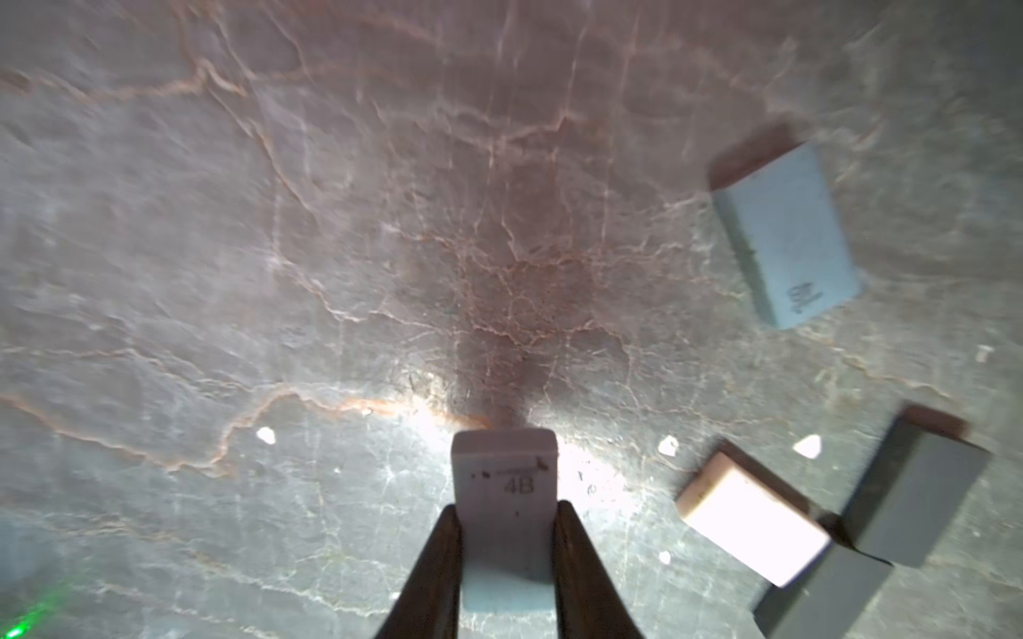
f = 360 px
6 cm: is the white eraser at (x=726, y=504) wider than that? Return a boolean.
false
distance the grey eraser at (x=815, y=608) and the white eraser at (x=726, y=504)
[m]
0.05 m
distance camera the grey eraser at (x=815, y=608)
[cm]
13 cm
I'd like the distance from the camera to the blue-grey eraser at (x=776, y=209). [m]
0.10 m
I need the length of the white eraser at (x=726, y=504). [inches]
2 in
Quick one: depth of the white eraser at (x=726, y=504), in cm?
12 cm
